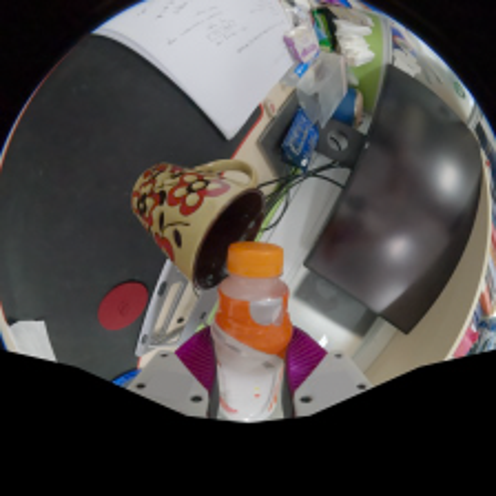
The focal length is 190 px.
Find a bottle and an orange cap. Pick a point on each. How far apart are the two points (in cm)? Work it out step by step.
Bottle: pixel (251, 328), depth ≈ 9.8 cm
Orange cap: pixel (249, 260), depth ≈ 9.9 cm
Offset in the image plane ≈ 3.7 cm
Depth offset = 9.9 - 9.8 = 0.1 cm
Straight-line distance = sqrt(offset in the image plane^2 + depth offset^2) = sqrt(3.7^2 + 0.1^2) = 3.7 cm
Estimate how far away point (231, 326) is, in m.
0.10
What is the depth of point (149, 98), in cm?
10.6
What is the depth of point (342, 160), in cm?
36.4
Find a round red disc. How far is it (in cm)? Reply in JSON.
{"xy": [127, 302], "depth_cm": 21.3}
